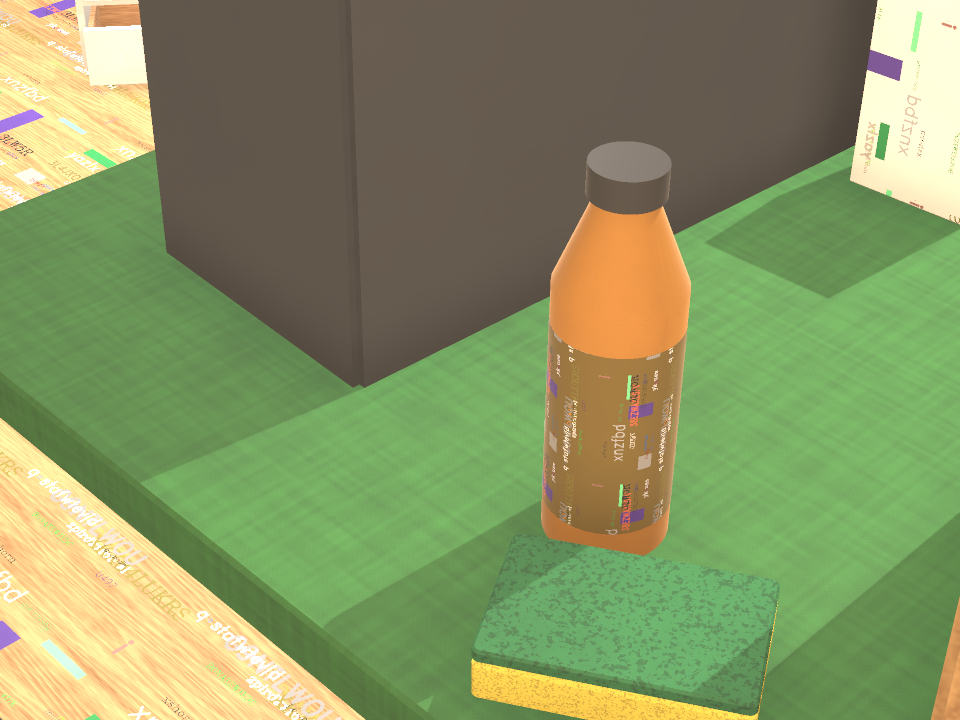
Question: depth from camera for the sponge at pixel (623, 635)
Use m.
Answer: About 0.616 meters.

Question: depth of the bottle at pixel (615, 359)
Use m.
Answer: About 0.627 meters.

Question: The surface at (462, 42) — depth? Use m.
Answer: About 0.721 meters.

